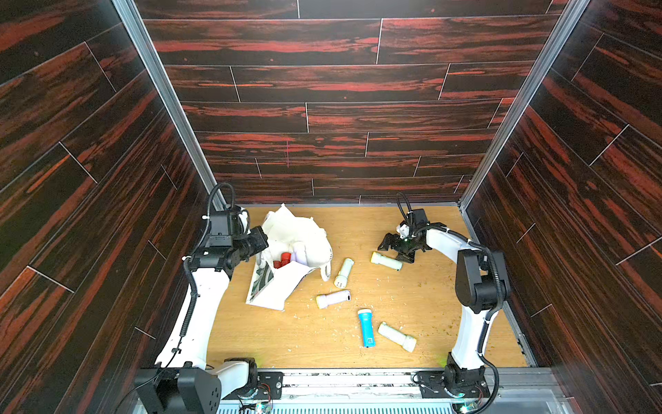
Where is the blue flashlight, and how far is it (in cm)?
(365, 319), 84.8 cm
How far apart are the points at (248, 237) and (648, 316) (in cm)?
91.3
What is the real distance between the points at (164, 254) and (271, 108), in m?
0.617
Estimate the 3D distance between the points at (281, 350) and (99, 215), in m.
0.617
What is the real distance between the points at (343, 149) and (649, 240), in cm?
84.9
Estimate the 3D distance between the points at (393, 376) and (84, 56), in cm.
114.8
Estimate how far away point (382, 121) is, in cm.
91.1
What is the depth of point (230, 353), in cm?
83.0
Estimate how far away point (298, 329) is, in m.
0.861
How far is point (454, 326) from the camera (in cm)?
85.4
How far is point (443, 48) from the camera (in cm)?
74.2
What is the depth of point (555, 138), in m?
0.737
